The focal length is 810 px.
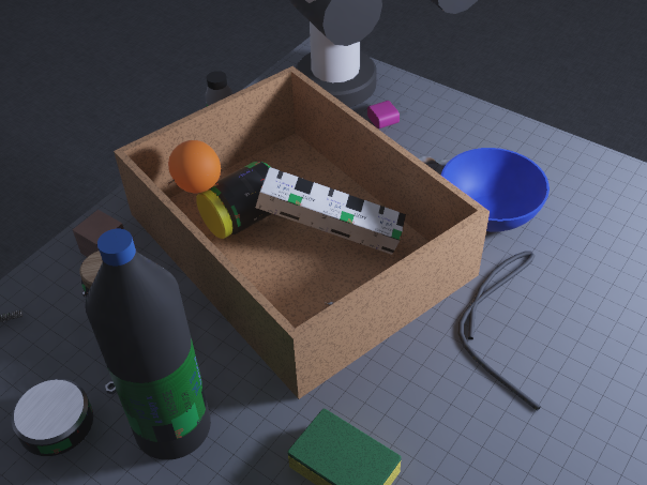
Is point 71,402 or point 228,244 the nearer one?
point 71,402

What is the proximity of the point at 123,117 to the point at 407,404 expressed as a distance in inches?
82.76

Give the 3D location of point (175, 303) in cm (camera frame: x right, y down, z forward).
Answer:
(-13.8, 5.7, 75.1)

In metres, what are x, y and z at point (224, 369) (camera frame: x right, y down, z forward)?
(-0.120, 0.155, 0.980)

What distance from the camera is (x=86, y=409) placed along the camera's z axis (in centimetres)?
91.0

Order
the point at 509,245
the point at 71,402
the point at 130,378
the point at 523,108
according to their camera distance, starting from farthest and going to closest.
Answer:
the point at 523,108 > the point at 509,245 > the point at 71,402 > the point at 130,378

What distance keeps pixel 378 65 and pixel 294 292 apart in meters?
0.53

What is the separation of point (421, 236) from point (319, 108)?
0.792 feet

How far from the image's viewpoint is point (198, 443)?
0.91m

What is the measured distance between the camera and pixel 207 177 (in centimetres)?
105.4

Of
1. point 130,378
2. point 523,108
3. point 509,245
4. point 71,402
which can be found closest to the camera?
point 130,378

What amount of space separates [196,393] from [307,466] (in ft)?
0.46

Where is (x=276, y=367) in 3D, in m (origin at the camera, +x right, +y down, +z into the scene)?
(-0.055, 0.149, 0.958)

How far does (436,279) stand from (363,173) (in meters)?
0.24

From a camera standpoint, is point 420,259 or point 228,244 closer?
point 420,259

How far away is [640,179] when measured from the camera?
1189 millimetres

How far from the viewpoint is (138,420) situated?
0.84m

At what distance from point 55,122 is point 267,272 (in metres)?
1.95

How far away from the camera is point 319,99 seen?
1164mm

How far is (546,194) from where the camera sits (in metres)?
1.09

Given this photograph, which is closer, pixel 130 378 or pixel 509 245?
pixel 130 378

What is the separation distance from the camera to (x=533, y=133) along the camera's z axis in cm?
126.7

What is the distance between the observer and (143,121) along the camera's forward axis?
9.083 ft
